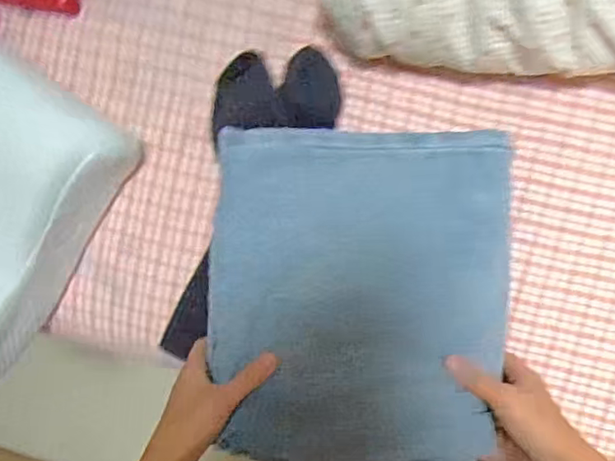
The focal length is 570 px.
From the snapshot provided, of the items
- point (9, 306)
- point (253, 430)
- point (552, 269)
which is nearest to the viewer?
point (253, 430)

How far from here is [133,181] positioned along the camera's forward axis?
56.7cm

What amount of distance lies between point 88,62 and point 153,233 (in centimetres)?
17.5

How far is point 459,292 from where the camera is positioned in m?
0.467

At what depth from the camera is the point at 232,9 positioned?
562 millimetres

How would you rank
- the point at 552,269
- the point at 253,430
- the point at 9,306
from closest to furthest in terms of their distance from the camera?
the point at 253,430, the point at 552,269, the point at 9,306

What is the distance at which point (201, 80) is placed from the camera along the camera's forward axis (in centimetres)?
56.7

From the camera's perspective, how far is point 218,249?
49.0cm

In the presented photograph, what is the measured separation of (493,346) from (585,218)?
5.58 inches

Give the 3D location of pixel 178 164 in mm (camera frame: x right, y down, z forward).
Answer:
(-121, -61, 563)

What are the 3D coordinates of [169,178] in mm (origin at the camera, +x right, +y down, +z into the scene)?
(-130, -47, 562)

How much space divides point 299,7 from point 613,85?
288mm

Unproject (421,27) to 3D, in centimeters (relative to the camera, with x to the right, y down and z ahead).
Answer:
(8.9, -15.5, 45.1)

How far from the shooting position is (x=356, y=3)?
1.454 feet

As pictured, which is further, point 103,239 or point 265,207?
point 103,239

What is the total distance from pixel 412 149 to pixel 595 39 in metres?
0.159

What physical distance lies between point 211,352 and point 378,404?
0.147 metres

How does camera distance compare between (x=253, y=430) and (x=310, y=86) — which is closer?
(x=253, y=430)

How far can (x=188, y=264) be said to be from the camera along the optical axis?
56.2 cm

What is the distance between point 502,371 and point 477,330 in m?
0.044

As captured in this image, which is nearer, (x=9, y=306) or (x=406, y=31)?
(x=406, y=31)

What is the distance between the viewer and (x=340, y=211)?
18.73 inches

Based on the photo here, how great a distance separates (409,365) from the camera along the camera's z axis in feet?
1.517
